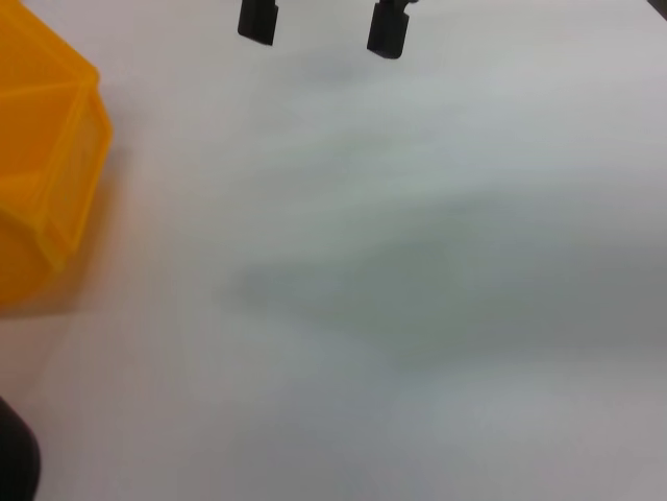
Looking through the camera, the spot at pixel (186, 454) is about 26.4 cm away.
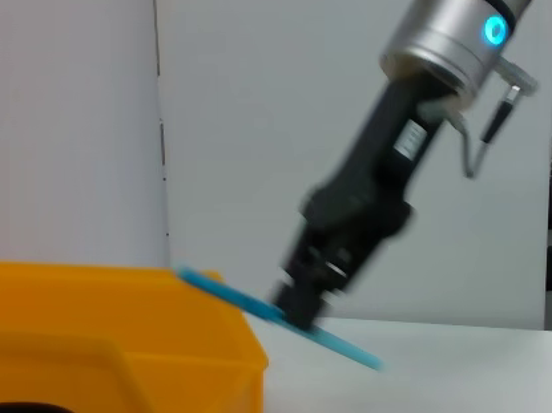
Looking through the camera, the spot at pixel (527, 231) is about 77.8 cm away.
